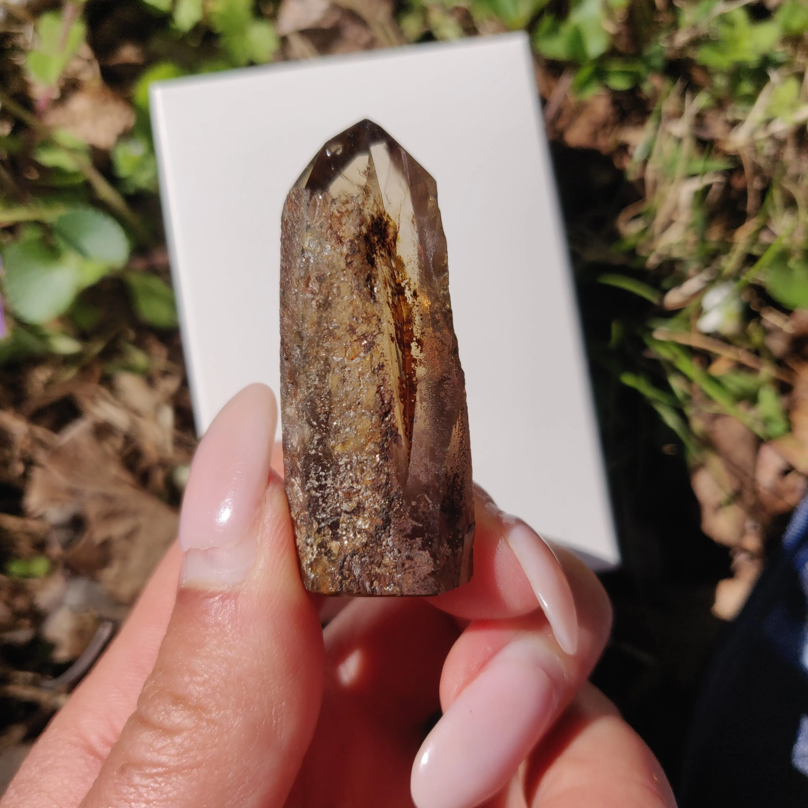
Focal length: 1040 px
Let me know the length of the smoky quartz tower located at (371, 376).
56 mm
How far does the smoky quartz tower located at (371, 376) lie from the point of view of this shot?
123 mm
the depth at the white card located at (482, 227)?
178 mm
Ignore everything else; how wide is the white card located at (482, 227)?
81 mm
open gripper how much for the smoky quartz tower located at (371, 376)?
22 mm
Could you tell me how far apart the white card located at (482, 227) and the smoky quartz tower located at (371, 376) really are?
63 mm
